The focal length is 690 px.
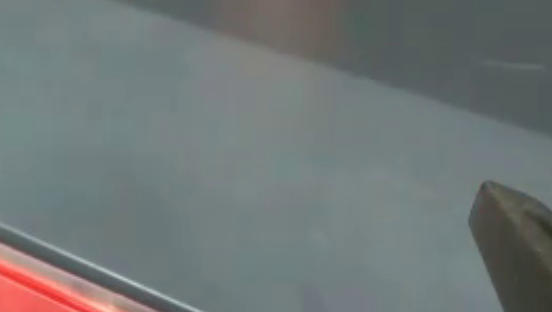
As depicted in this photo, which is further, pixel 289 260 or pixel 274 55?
pixel 274 55

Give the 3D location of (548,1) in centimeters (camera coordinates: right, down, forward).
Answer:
(13.3, -7.5, 37.5)

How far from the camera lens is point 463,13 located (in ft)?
1.17

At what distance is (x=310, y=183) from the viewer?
27.0 centimetres

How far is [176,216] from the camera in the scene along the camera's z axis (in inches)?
9.79

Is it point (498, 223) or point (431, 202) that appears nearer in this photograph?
point (498, 223)

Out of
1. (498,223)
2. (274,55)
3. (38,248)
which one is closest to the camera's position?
(498,223)

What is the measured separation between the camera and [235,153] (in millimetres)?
275

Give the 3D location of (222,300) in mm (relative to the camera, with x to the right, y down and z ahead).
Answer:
(-18, 48, 227)

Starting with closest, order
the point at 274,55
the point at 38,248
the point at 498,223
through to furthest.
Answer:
1. the point at 498,223
2. the point at 38,248
3. the point at 274,55

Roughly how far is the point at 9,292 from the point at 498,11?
267 millimetres

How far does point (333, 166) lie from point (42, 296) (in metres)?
0.12

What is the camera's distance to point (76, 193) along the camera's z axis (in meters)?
0.25

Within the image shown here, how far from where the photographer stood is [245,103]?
29.5cm

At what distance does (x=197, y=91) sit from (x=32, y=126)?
0.07 meters

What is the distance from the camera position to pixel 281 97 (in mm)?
300

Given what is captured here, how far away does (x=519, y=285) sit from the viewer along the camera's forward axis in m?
0.11

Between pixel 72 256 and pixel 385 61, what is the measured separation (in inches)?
6.72

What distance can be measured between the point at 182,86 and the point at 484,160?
126 mm

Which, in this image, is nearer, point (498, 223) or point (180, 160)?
point (498, 223)

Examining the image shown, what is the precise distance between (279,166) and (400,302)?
71 mm

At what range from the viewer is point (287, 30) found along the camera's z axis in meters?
0.33

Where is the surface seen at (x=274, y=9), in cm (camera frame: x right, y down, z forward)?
(-0.2, -6.9, 34.1)
